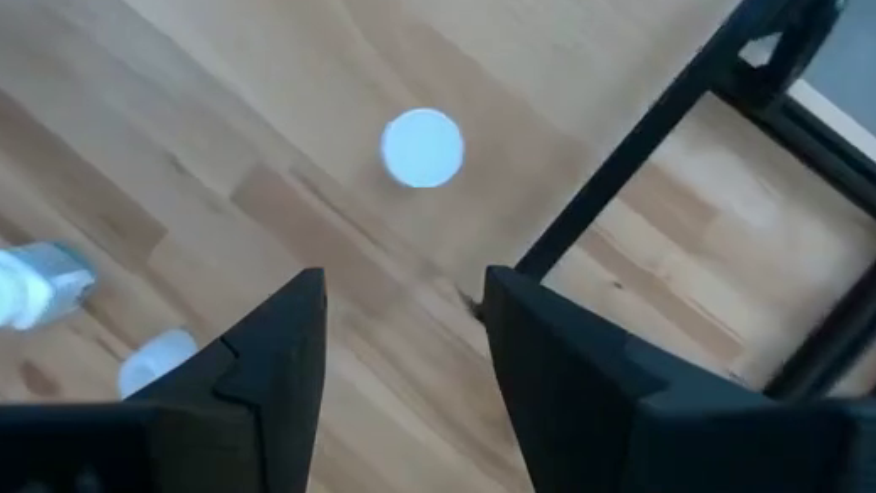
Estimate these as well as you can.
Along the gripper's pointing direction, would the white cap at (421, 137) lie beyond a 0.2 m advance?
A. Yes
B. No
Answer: B
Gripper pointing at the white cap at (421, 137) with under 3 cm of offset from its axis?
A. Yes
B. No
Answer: A
